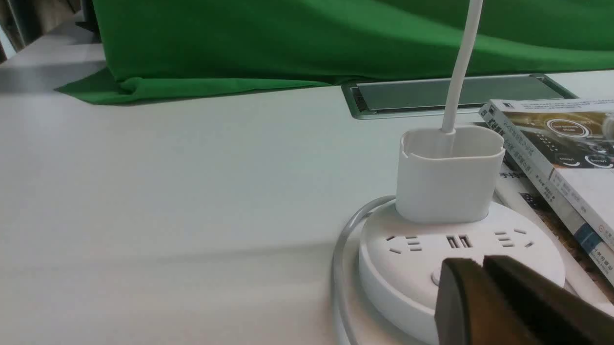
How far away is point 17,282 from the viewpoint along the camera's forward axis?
32.3 centimetres

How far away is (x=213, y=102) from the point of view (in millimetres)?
584

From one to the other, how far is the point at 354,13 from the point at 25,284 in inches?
18.39

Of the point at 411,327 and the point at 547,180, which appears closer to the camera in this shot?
the point at 411,327

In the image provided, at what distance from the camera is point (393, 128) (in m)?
0.503

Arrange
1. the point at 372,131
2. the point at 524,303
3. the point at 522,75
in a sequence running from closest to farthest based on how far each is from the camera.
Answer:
the point at 524,303
the point at 372,131
the point at 522,75

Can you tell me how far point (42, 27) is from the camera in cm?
107.4

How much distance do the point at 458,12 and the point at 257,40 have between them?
0.892 ft

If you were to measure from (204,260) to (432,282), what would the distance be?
16.8 cm

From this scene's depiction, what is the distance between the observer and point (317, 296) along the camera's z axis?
0.982ft

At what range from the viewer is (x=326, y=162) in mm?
447

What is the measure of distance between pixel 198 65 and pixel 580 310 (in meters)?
0.599

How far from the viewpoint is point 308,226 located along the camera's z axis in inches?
14.22

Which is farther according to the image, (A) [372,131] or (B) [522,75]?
(B) [522,75]

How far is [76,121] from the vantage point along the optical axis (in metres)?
0.550

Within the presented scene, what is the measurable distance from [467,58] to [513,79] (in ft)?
1.209

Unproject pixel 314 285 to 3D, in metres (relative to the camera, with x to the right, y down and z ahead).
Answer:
(0.005, 0.080, 0.308)

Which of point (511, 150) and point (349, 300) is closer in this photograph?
point (349, 300)

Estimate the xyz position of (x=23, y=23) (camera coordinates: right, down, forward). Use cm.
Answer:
(-65.6, -34.7, 103.4)

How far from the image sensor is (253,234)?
0.357 meters

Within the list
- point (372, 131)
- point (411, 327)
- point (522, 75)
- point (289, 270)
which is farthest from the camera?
point (522, 75)

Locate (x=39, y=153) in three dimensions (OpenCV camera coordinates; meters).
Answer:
(-0.291, -0.021, 0.484)

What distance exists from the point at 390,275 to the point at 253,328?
93mm
